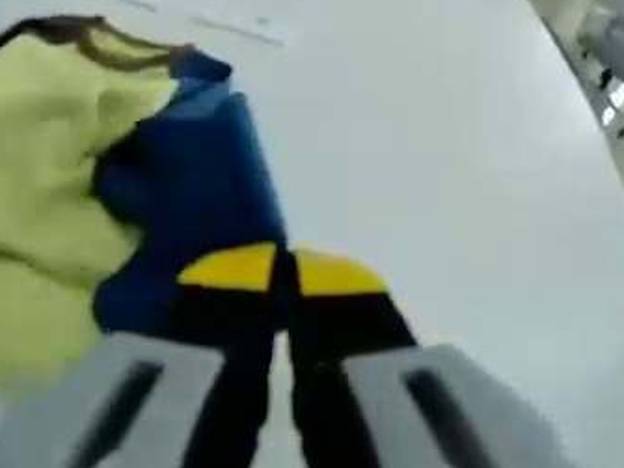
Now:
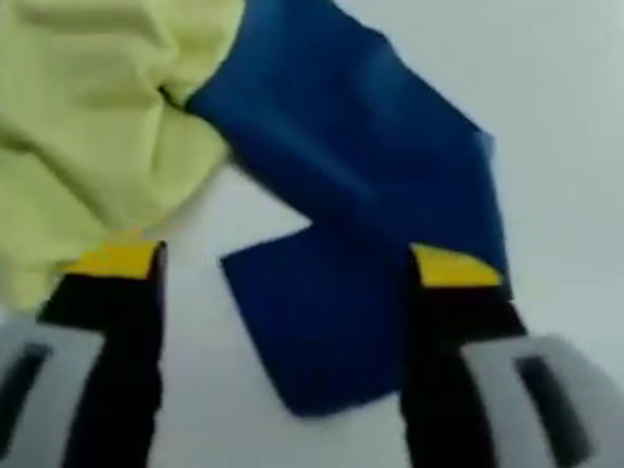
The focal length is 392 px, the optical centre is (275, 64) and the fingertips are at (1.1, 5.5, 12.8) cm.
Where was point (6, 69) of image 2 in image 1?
out of view
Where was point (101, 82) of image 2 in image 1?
[55, 183]
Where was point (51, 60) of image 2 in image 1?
[9, 166]
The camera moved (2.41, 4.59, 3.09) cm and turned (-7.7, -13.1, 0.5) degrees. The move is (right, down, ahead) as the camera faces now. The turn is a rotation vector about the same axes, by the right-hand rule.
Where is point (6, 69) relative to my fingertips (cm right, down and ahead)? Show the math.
In image 1: out of view, so can't triangulate
Estimated depth ~ 24.4 cm
Right of the camera ~ -20.2 cm
Down from the camera ~ 0.4 cm
Offset = (right, down, depth) - fingertips = (-20.2, 0.4, 24.4) - (1.1, 5.5, 12.8) = (-21.3, -5.1, 11.6) cm
Between the fingers? no
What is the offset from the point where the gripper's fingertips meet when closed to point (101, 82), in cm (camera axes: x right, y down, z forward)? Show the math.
In image 1: (55, 183)
Lens distortion: too large to triangulate
Estimated depth ~ 21.7 cm
Right of the camera ~ -10.4 cm
Down from the camera ~ 1.1 cm
Offset = (right, down, depth) - fingertips = (-10.4, 1.1, 21.7) - (1.1, 5.5, 12.8) = (-11.5, -4.4, 8.9) cm
Between the fingers? no
